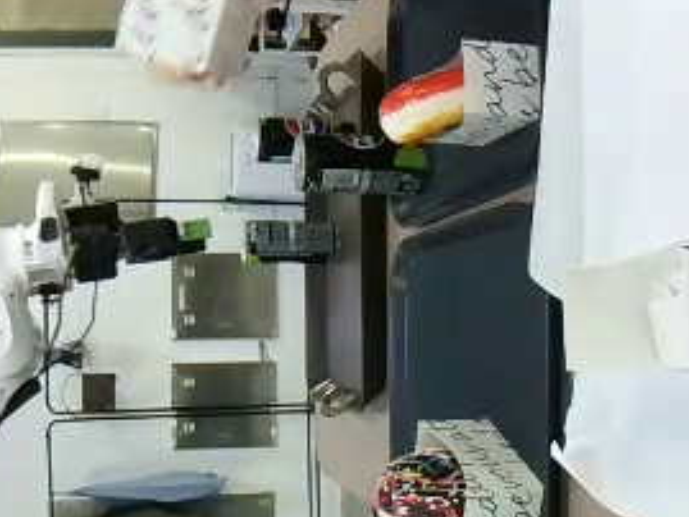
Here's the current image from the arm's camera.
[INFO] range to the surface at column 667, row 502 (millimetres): 388
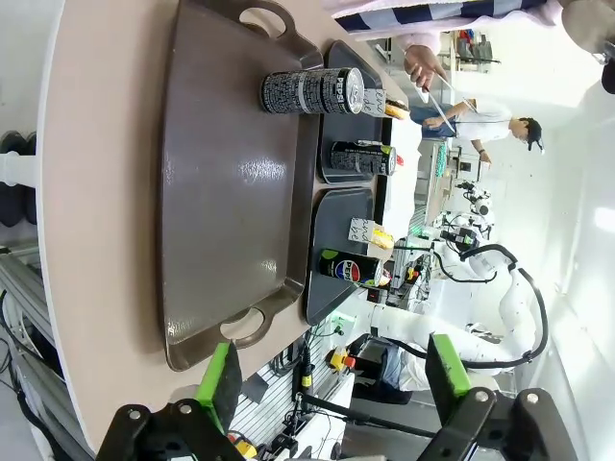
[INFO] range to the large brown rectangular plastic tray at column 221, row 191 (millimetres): 405
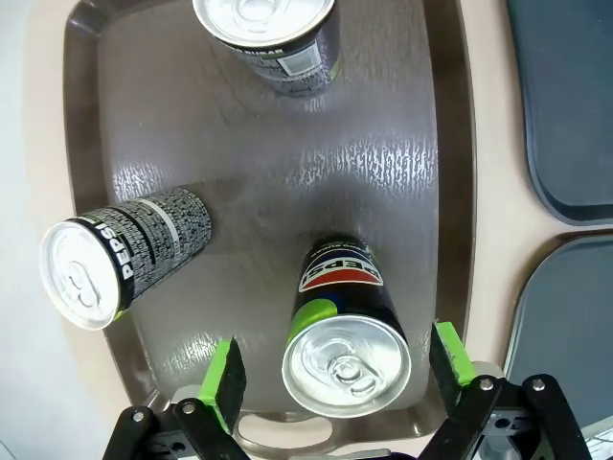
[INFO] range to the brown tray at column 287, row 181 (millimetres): 233
